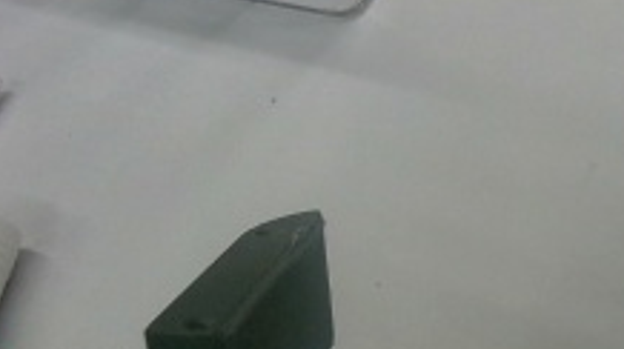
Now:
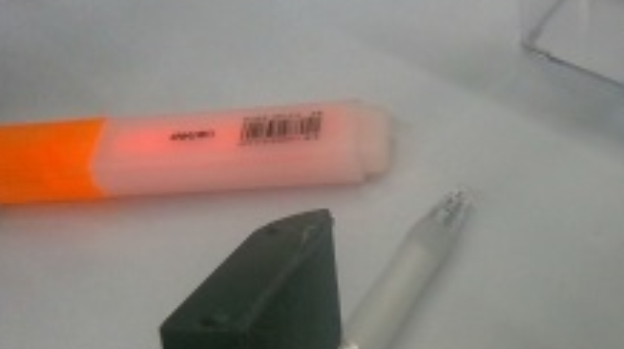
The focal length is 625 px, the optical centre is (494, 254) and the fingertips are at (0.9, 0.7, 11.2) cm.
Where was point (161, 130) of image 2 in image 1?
out of view
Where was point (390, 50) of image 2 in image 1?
out of view
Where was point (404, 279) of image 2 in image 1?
out of view
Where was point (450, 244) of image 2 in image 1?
out of view
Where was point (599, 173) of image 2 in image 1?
[123, 49]
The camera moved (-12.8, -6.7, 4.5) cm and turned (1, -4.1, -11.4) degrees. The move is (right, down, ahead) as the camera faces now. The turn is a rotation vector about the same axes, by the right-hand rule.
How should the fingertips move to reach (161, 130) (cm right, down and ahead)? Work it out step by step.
In image 1: out of view, so can't triangulate
Depth by eye ~ 17.7 cm
Right of the camera = (x - centre x) * depth / focal length = (161 - 494) * 17.7 / 625 = -9.4 cm
Down from the camera = (y - centre y) * depth / focal length = (130 - 254) * 17.7 / 625 = -3.5 cm
Offset = (right, down, depth) - fingertips = (-9.4, -3.5, 17.7) - (0.9, 0.7, 11.2) = (-10.3, -4.2, 6.5) cm
Between the fingers? no
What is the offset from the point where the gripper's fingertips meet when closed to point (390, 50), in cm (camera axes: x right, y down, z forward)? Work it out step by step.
In image 1: out of view, so can't triangulate
Depth by eye ~ 21.2 cm
Right of the camera = (x - centre x) * depth / focal length = (390 - 494) * 21.2 / 625 = -3.5 cm
Down from the camera = (y - centre y) * depth / focal length = (50 - 254) * 21.2 / 625 = -6.9 cm
Offset = (right, down, depth) - fingertips = (-3.5, -6.9, 21.2) - (0.9, 0.7, 11.2) = (-4.4, -7.6, 10.0) cm
Between the fingers? no
